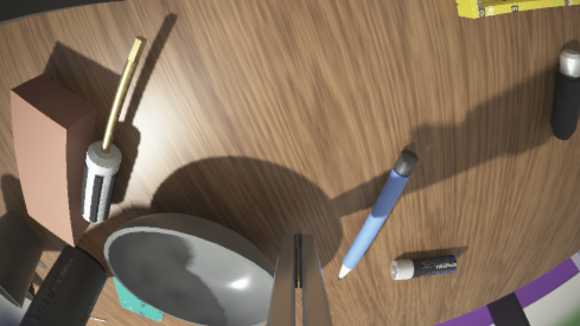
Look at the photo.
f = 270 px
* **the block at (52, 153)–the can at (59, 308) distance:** 14 cm
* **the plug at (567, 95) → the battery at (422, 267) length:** 14 cm
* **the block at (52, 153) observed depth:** 10 cm
